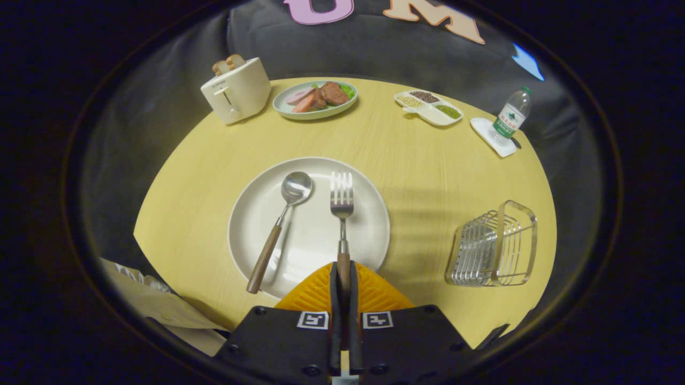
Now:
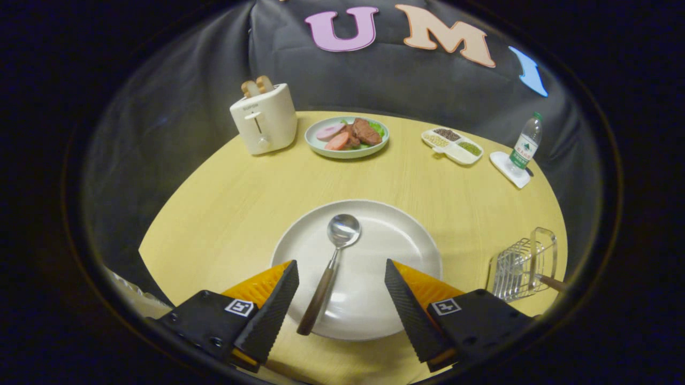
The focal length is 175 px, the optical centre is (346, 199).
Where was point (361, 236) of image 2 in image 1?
[313, 193]
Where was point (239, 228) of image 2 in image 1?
[210, 194]
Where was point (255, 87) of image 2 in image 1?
[225, 66]
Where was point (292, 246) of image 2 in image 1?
[251, 202]
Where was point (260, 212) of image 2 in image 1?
[228, 177]
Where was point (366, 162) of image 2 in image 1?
[330, 122]
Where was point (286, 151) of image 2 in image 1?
[256, 117]
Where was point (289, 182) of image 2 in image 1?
[254, 146]
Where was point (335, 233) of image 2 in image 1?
[287, 191]
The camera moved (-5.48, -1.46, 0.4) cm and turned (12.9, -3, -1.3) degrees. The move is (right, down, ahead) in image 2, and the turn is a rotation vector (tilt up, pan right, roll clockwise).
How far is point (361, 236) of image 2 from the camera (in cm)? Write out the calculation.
Match in image 1: (313, 193)
Lens distortion: small
Corrected for the turn = (313, 193) rotated by (-12.9, 3, 1.3) degrees = (322, 232)
Disparity in x = 322 - 361 = -39 px
Pixels from centre = 322 - 346 = -24 px
Depth = (focal length × move right - pixels from centre × move ahead) / disparity = (175 × (-5.48) - (-24) × 0.4) / (-39) = (-959 - (-9.6)) / (-39) = -949.4 / (-39) = 24.3 cm
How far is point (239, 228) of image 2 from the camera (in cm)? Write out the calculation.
Match in image 1: (210, 194)
Lens distortion: too large to triangulate
Depth by eye ≈ 26.6 cm
